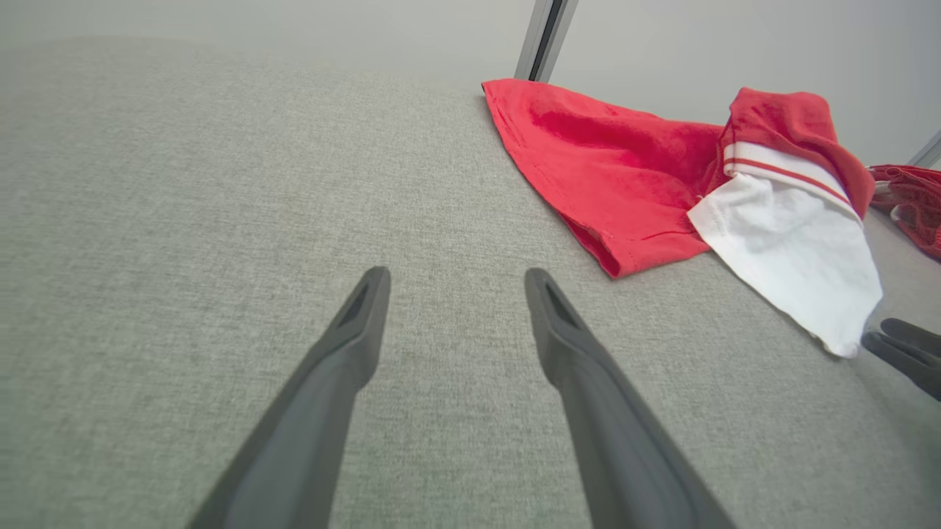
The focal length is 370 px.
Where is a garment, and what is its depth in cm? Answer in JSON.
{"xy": [622, 166], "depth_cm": 27.9}
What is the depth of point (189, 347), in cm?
12.9
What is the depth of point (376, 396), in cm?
13.2
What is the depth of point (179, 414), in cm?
11.5
